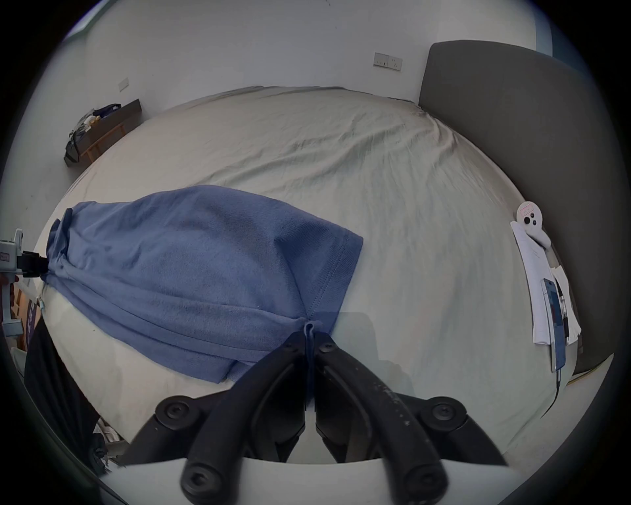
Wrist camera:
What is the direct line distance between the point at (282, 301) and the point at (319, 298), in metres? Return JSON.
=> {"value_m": 0.028}
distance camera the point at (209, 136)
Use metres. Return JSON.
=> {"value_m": 0.330}
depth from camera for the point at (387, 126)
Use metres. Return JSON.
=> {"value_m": 0.399}
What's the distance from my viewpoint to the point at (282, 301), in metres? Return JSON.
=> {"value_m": 0.128}
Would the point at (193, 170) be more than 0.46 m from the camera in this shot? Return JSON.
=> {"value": false}
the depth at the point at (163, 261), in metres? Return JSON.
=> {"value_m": 0.137}
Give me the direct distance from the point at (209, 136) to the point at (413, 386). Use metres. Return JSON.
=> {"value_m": 0.536}
